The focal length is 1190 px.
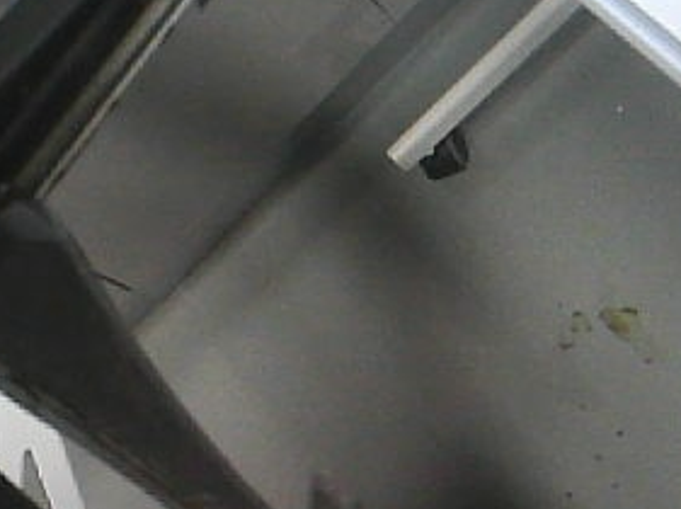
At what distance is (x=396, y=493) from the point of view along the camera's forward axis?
45.26 inches

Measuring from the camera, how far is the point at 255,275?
1.299m

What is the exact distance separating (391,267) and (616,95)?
0.269 metres

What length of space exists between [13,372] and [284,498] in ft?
3.483

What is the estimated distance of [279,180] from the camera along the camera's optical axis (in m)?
1.287

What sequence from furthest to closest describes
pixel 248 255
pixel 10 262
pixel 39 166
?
1. pixel 248 255
2. pixel 39 166
3. pixel 10 262

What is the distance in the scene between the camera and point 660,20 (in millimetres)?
484

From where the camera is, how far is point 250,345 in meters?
1.272

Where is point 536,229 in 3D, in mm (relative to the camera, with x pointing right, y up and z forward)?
(185, 24, 1173)

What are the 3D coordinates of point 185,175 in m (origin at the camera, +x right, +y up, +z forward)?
(-0.156, 0.080, 1.198)

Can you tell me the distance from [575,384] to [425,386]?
144mm

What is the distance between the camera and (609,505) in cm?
106.1

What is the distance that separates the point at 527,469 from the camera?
1102mm

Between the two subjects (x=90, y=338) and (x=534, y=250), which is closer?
(x=90, y=338)

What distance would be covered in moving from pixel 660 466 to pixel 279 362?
39.1 cm

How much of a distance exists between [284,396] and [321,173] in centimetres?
24.7

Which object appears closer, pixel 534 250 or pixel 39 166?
pixel 39 166

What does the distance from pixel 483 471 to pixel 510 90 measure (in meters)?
0.380

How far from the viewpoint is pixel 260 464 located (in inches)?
48.14

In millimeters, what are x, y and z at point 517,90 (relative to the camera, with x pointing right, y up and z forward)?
(174, 163, 1229)

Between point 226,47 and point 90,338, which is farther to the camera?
point 226,47

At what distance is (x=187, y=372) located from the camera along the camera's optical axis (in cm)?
129.7

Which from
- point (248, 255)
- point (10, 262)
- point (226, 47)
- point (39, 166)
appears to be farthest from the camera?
point (248, 255)
